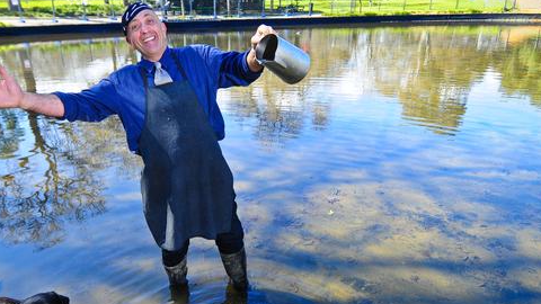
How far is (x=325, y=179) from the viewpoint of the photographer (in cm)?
572

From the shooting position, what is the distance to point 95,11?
37.8 meters

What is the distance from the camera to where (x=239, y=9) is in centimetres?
3953

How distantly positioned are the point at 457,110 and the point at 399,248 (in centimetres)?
567

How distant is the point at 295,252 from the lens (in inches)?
162

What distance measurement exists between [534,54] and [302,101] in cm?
1223

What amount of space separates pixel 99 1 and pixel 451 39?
4580 centimetres

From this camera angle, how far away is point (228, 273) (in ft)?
11.1

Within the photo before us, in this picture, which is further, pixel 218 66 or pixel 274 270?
pixel 274 270

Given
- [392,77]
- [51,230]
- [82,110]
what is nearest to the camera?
[82,110]

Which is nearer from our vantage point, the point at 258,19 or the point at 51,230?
the point at 51,230

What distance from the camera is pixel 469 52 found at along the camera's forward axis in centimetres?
1785

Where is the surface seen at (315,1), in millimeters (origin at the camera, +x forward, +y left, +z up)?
(54893, -5606, 19107)

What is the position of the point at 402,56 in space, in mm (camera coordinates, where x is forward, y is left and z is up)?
(16568, -5029, 3626)

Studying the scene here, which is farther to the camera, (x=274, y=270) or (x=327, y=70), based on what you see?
(x=327, y=70)

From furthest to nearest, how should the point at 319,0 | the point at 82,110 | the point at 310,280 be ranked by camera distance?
the point at 319,0 > the point at 310,280 > the point at 82,110

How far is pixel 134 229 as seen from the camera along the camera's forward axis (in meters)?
4.49

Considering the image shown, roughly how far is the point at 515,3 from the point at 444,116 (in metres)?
47.1

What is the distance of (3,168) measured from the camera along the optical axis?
5.94 m

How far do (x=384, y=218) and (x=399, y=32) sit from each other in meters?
26.7

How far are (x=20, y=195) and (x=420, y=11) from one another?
45587 mm

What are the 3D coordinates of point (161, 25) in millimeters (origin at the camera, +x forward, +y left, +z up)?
(2750, 704, 818)

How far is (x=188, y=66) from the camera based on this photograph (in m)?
2.72
